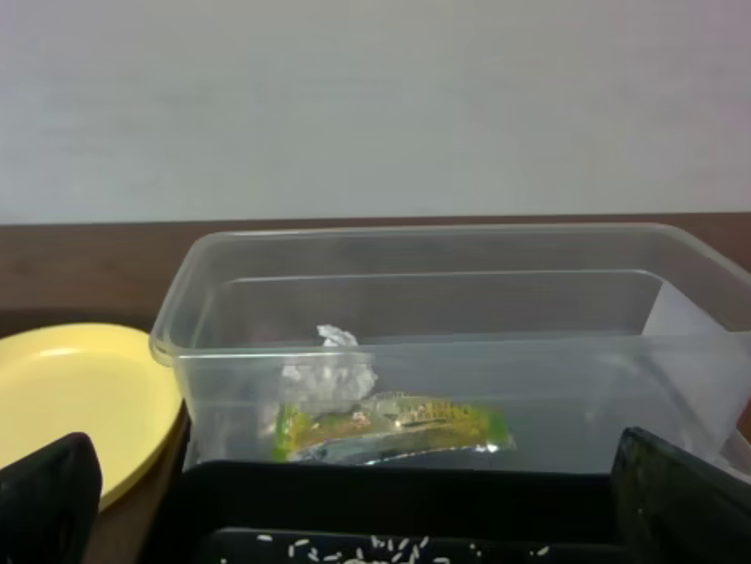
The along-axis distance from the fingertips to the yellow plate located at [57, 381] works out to 233 millimeters.
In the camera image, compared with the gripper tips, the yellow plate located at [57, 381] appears higher.
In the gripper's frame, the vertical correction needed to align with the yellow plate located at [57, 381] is 141 millimeters down.
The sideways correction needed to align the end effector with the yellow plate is 205 millimeters to the left.
